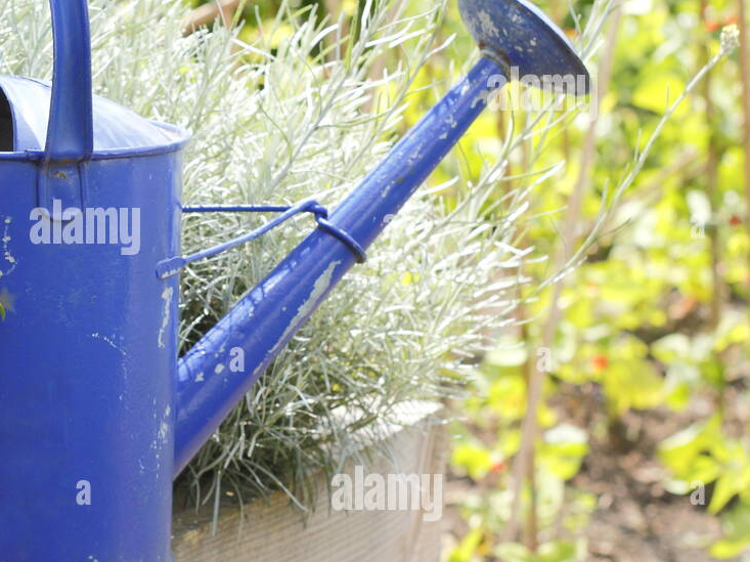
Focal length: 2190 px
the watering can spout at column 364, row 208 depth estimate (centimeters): 125.9
